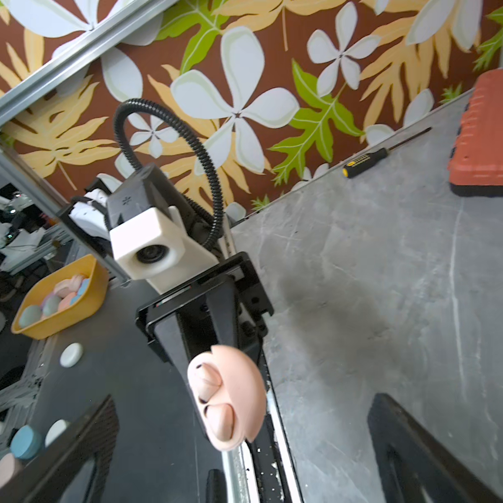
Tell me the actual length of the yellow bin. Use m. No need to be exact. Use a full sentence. Tip to tip, the yellow bin measures about 0.27 metres.
